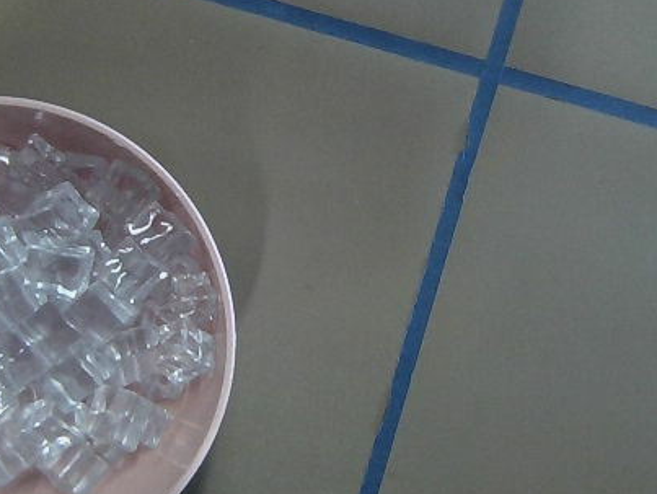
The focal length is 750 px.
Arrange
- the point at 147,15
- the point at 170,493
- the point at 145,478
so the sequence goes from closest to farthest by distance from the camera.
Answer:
the point at 170,493 → the point at 145,478 → the point at 147,15

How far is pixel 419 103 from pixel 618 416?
203mm

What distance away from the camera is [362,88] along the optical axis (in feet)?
1.310

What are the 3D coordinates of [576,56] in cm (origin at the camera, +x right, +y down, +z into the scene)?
(13.3, -10.2, 40.0)

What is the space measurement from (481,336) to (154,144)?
0.672 feet

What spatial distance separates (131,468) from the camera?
1.208ft

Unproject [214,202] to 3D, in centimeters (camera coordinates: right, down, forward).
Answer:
(-6.1, -2.4, 40.3)

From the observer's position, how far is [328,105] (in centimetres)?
39.9

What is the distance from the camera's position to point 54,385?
0.353 metres

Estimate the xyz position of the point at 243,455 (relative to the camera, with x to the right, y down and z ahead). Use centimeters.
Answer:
(-4.6, 11.3, 41.5)

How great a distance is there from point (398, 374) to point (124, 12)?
24.3cm

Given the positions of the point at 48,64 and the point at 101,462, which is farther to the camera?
the point at 48,64

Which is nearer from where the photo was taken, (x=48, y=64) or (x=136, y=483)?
(x=136, y=483)

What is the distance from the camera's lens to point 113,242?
35.2cm

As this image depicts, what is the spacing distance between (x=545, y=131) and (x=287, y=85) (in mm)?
140

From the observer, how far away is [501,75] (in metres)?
0.400

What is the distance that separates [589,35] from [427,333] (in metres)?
0.182

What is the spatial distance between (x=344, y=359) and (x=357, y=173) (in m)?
0.101

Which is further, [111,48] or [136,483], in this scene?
[111,48]

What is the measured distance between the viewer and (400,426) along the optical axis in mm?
416

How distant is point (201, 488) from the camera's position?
41.6cm

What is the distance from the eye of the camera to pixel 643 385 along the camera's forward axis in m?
0.417

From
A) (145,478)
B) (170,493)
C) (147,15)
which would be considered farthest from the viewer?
(147,15)
